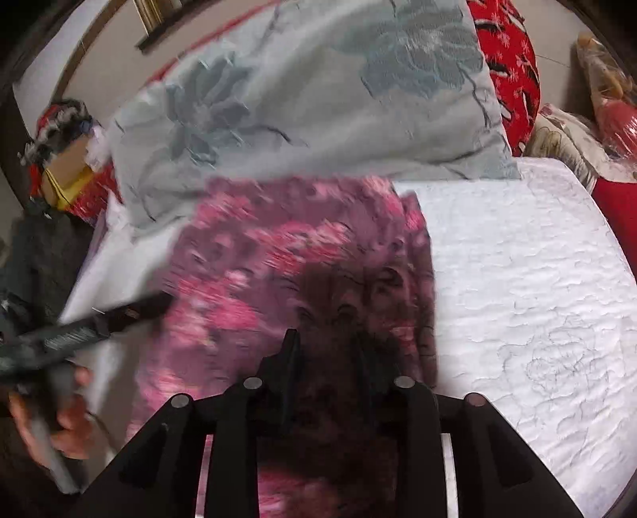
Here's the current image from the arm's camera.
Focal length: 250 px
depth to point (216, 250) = 6.4 inches
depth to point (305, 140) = 8.9 inches
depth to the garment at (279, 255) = 5.8 inches
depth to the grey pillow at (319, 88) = 7.5 inches
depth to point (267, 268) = 5.6 inches
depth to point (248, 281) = 5.4 inches
